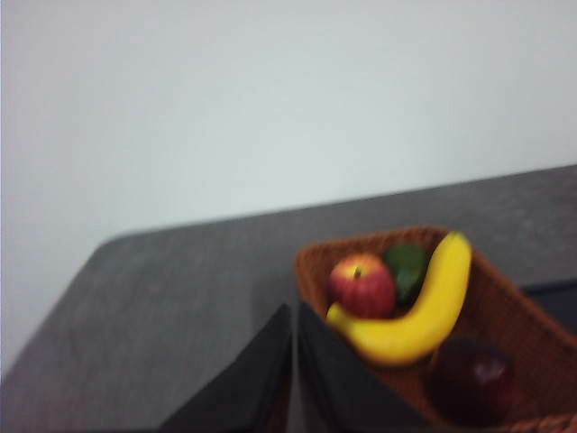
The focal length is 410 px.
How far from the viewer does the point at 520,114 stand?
77.3 centimetres

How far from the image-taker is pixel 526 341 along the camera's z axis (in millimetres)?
345

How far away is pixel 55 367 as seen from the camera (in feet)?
1.448

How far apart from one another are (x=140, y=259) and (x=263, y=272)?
0.216 m

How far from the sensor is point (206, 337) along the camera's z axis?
460mm

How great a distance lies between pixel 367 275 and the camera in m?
0.400

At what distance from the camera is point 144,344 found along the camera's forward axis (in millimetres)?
461

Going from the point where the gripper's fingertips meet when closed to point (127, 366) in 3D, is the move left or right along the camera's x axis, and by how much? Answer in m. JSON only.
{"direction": "left", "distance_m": 0.177}

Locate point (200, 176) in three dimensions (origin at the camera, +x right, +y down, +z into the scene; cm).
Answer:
(-16.7, -7.2, 72.1)

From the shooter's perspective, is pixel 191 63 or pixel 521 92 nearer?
pixel 191 63

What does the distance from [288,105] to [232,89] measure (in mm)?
97

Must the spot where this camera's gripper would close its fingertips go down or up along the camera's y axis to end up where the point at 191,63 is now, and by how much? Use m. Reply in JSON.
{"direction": "up", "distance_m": 0.272}

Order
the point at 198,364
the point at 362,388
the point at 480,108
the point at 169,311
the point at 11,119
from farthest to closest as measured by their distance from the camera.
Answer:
1. the point at 480,108
2. the point at 11,119
3. the point at 169,311
4. the point at 198,364
5. the point at 362,388

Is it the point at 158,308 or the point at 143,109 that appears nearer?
the point at 158,308

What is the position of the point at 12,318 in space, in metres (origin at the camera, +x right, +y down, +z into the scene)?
(-0.533, 0.192, 0.772)

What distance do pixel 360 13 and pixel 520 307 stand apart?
51.2 centimetres

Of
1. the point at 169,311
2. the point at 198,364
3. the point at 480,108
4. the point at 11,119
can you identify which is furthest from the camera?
the point at 480,108

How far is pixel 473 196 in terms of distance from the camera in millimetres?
736

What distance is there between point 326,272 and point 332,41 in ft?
1.305

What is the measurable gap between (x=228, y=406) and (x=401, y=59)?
71.9cm

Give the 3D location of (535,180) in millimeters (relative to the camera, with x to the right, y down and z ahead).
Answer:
(451, -68, 775)

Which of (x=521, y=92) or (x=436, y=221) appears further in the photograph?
(x=521, y=92)

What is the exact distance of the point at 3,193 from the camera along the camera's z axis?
2.232 feet

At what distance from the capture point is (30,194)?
0.689 m

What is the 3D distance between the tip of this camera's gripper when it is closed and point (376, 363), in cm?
25.6

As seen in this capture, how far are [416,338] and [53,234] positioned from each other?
0.649 meters

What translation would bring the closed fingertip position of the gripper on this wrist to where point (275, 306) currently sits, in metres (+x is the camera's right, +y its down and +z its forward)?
(-0.025, 0.079, 0.375)
